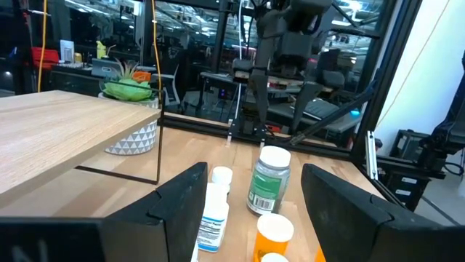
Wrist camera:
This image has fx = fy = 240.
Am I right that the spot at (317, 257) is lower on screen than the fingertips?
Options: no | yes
yes
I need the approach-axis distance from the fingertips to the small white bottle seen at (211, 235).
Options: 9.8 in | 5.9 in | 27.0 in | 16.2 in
5.9 in
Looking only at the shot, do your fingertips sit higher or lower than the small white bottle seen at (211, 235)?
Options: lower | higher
higher
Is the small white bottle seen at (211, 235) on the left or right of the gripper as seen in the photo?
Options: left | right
left
